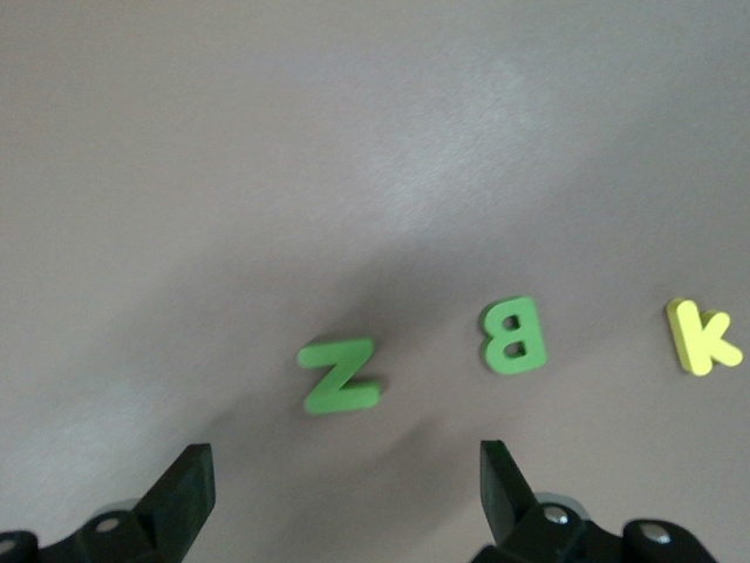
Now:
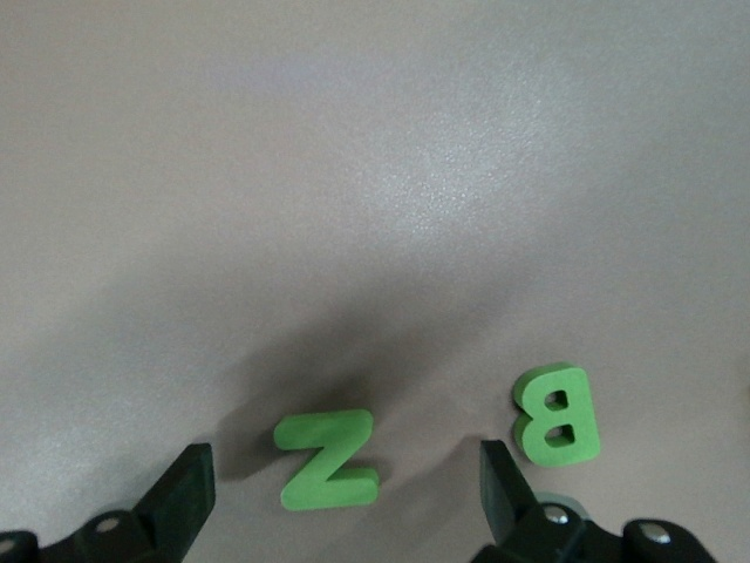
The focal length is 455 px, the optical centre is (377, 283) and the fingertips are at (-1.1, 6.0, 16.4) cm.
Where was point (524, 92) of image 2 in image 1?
[479, 87]
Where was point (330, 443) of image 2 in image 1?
[341, 360]
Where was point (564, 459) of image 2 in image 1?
[518, 367]
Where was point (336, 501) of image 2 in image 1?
[348, 405]
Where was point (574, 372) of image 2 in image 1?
[524, 300]
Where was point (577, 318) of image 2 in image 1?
[528, 261]
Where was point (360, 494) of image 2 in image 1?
[366, 399]
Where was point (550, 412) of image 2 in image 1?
[506, 332]
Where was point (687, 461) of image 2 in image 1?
[615, 367]
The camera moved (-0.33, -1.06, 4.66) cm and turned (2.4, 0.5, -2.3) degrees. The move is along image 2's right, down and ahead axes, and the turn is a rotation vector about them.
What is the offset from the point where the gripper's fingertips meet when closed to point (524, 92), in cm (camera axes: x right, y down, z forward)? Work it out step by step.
Same point in image 1: (479, 87)
Lens distortion: small
Without the rotation = (479, 87) rotated by (-2.4, -0.5, 2.3) degrees = (480, 114)
Disparity in x = 480 - 524 = -44 px
Pixels from centre = 480 - 377 = 103 px
Depth = (focal length × move right - pixels from centre × move ahead) / disparity = (455 × (-0.33) - 103 × 4.66) / (-44) = (-150.15 - 479.98) / (-44) = -630.13 / (-44) = 14.3 cm
Right of the camera = (x - centre x) × depth / focal length = (524 - 377) × 14.3 / 455 = 4.6 cm
Down from the camera = (y - centre y) × depth / focal length = (92 - 283) × 14.3 / 455 = -6.0 cm
Offset = (right, down, depth) - fingertips = (4.6, -6.0, 14.3) - (-1.1, 6.0, 16.4) = (5.7, -12.0, -2.1) cm
Between the fingers? no
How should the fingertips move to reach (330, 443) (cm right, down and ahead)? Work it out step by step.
Same point in image 1: (341, 360)
Lens distortion: small
Without the rotation = (341, 360) rotated by (-2.4, -0.5, 2.3) degrees = (333, 378)
Disparity in y = 378 - 443 = -65 px
Pixels from centre = 378 - 283 = 95 px
Depth = (focal length × move down - pixels from centre × move ahead) / disparity = (455 × (-1.06) - 95 × 4.66) / (-65) = (-482.3 - 442.7) / (-65) = -925 / (-65) = 14.2 cm
Right of the camera = (x - centre x) × depth / focal length = (330 - 377) × 14.2 / 455 = -1.5 cm
Down from the camera = (y - centre y) × depth / focal length = (443 - 283) × 14.2 / 455 = 5.0 cm
Offset = (right, down, depth) - fingertips = (-1.5, 5.0, 14.2) - (-1.1, 6.0, 16.4) = (-0.4, -1.0, -2.2) cm
Between the fingers? maybe
